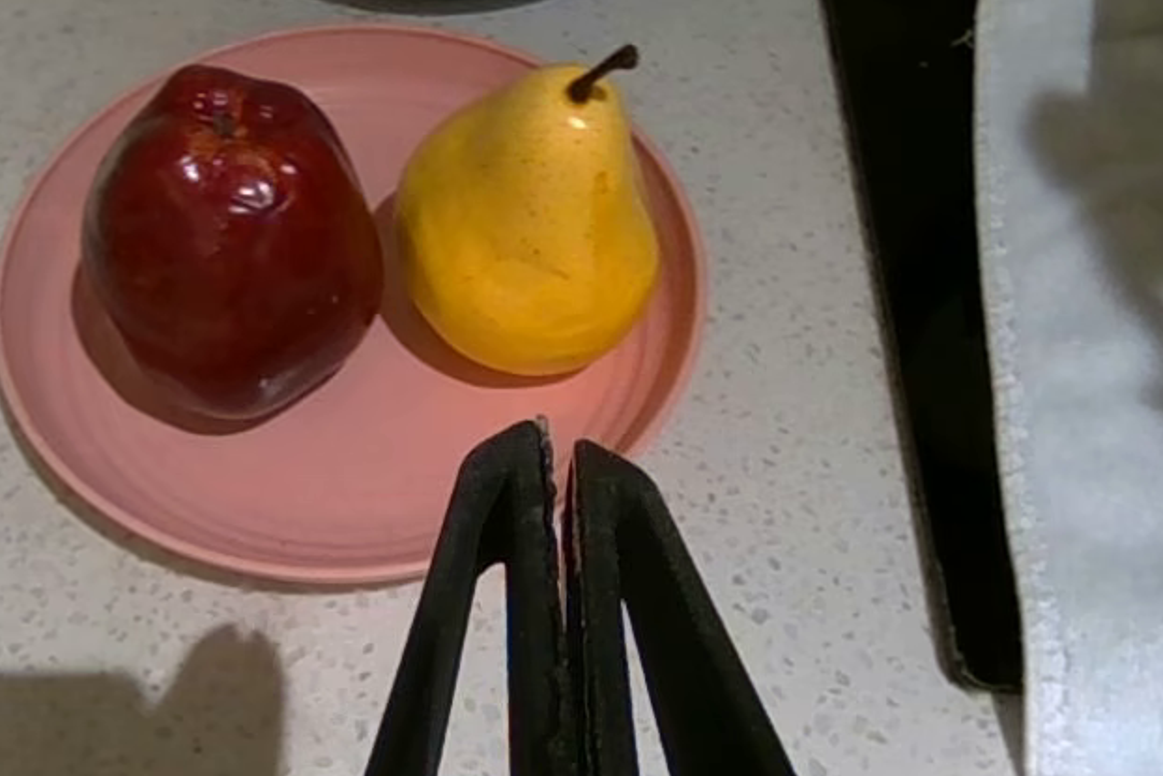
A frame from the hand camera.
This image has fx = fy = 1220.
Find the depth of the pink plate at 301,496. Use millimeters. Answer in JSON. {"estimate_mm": 315}
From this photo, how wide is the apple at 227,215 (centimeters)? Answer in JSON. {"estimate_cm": 6.5}
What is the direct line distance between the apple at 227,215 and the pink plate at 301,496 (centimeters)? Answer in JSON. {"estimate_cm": 7.8}
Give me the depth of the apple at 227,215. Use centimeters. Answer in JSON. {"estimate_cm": 26.6}
